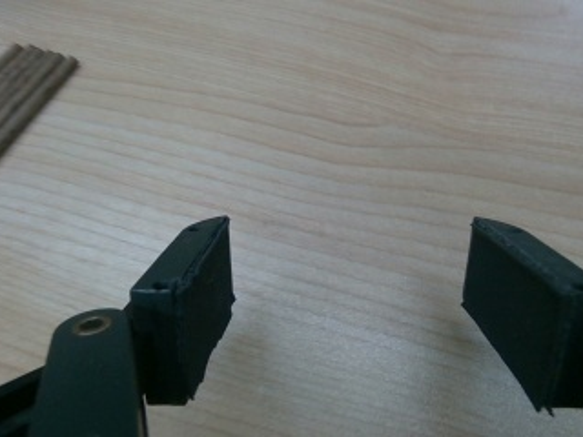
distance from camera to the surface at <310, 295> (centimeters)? 11.7 cm.
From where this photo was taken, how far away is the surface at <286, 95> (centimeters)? 15.9 cm.
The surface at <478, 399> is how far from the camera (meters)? 0.100 m.
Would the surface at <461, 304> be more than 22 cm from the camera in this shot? Nope.
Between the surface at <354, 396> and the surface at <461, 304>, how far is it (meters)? 0.040 m.
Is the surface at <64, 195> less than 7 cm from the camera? Nope.
